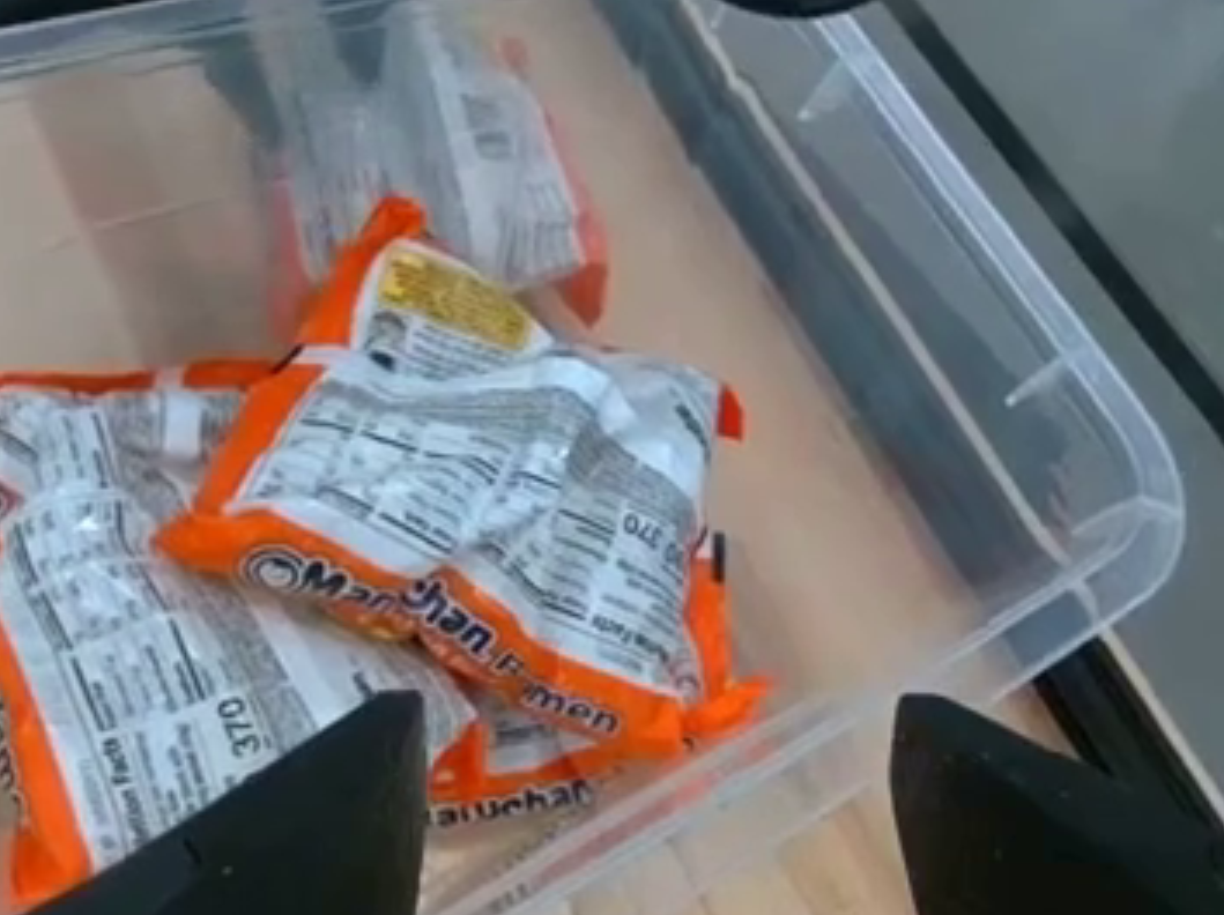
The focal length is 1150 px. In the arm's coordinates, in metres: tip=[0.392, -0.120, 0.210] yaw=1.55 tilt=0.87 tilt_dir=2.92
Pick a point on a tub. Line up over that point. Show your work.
Tub: at (1066, 441)
Spot straight below the gripper: (503, 897)
Error right in the image ≈ 0.127 m
Error up in the image ≈ 0.105 m
Image right, in the arm's axes = (cos(yaw), sin(yaw)) = (cos(1.55), sin(1.55)) = (0.021, 1.000)
Image up, in the arm's axes = (-sin(yaw), cos(yaw)) = (-1.000, 0.021)
Move = error right × image right + error up × image up = 0.127 × (0.021, 1.000) + 0.105 × (-1.000, 0.021) = (-0.102, 0.129) m
Goal = tip + move = (0.392, -0.120) + (-0.102, 0.129) = (0.290, 0.009) m
Distance to move = √((-0.102)² + 0.129²) = 0.164 m
Lined up before the move (within 0.02 m)? 0.164 ≥ 0.02, so no
